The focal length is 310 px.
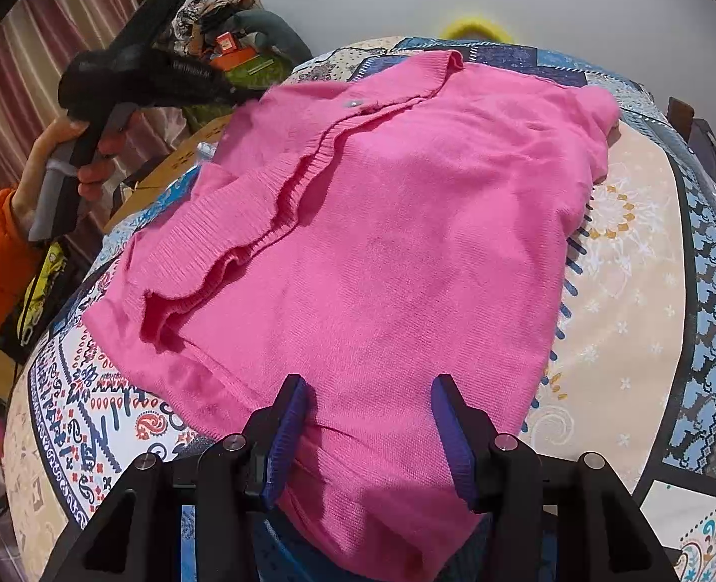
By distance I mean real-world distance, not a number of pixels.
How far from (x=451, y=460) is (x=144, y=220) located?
395 mm

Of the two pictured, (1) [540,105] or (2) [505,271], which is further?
(1) [540,105]

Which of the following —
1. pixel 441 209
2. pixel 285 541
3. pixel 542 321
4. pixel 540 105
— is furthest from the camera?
pixel 540 105

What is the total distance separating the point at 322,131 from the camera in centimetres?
16.6

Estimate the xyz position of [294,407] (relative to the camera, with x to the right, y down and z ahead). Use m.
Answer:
(-0.021, 0.038, 0.095)

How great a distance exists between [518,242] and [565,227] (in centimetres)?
2.4

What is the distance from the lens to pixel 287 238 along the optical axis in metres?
0.153

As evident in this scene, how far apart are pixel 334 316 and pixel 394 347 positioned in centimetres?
2.8

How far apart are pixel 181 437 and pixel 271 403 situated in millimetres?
47

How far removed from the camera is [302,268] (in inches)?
5.59

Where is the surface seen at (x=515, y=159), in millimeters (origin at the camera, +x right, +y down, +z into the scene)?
(80, -69, 135)

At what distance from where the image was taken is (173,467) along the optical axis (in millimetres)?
65

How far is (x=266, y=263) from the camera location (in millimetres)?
149

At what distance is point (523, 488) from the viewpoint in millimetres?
53

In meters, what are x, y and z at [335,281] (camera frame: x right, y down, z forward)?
(-0.010, -0.004, 0.134)

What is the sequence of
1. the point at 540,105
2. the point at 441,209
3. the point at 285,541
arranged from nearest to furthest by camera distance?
the point at 285,541 → the point at 441,209 → the point at 540,105

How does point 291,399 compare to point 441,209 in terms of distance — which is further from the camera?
point 441,209

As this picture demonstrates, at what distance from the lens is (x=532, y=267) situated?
112 mm

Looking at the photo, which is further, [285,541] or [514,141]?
[514,141]

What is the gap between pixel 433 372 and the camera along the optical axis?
10.7cm

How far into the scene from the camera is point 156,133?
51.93 inches

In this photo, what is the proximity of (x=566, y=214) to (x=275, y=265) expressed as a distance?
5.38 inches

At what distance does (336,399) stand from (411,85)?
0.231 m
